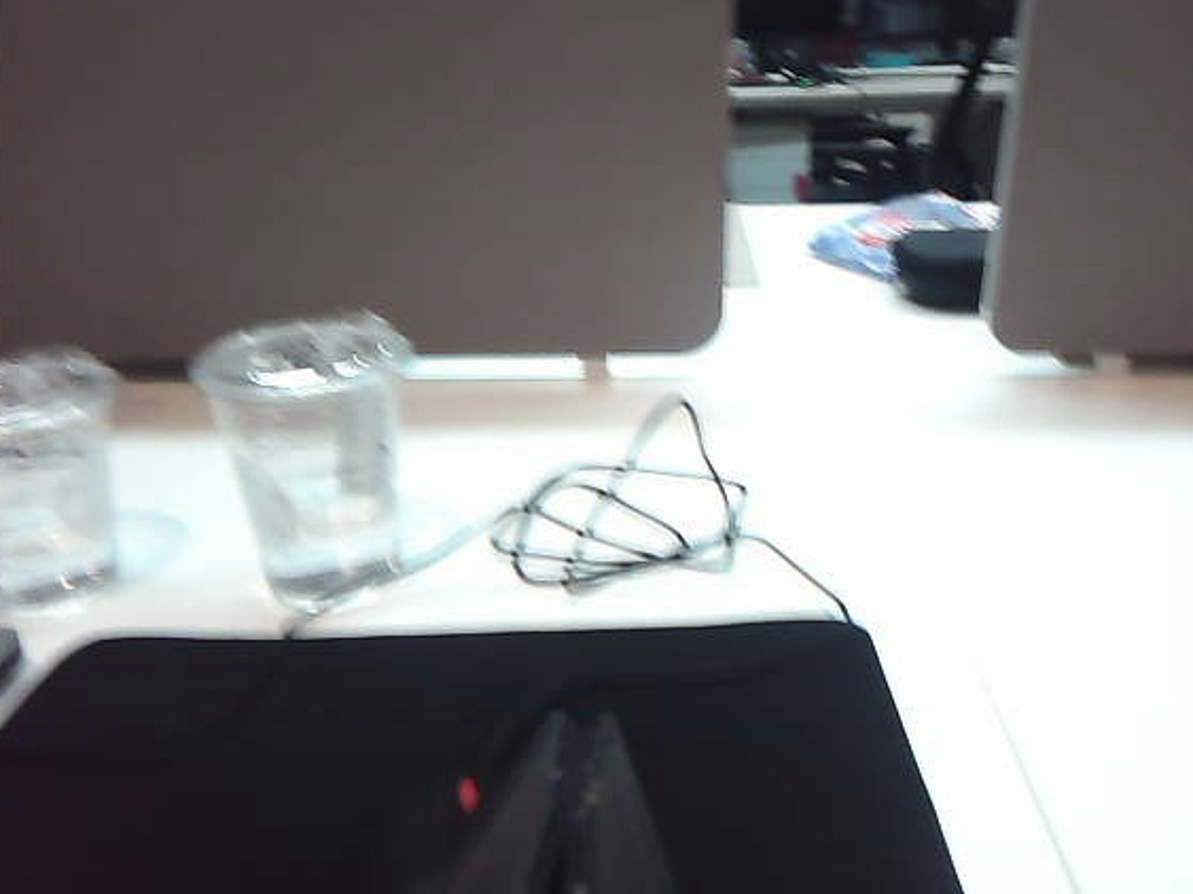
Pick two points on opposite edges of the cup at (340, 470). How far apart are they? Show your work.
Real size ~ 13.5 cm
Edge pixels: (286, 322), (380, 576)
Size in pixels = sqrt((380 - 286)**2 + (576 - 322)**2) = 271 px
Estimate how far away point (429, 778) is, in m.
0.35
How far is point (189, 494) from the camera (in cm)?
58.3
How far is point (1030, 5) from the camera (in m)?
0.65
